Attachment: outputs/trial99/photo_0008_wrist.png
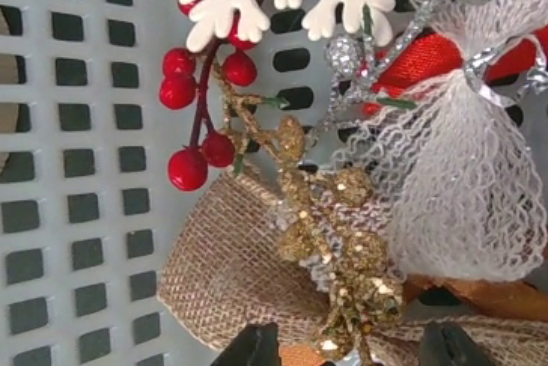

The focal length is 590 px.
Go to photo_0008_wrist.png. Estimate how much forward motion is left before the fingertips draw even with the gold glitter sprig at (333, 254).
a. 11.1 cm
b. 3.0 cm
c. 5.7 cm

b. 3.0 cm

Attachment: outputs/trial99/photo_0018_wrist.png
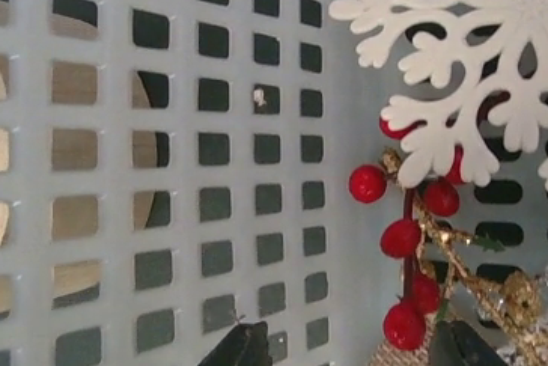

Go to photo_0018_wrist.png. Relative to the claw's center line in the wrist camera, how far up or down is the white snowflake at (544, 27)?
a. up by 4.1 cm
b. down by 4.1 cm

a. up by 4.1 cm

